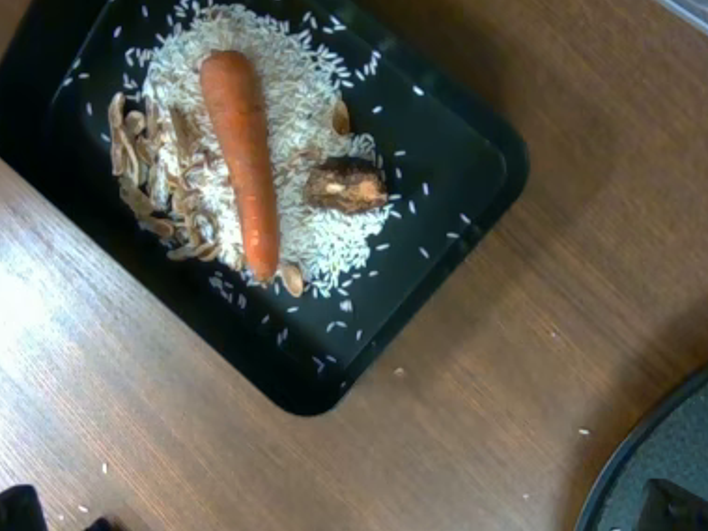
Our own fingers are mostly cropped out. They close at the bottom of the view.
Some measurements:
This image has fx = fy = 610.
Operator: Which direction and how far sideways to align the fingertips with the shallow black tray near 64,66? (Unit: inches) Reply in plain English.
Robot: 7 inches left to line up with the shallow black tray near 64,66.
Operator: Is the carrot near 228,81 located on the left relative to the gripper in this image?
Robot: yes
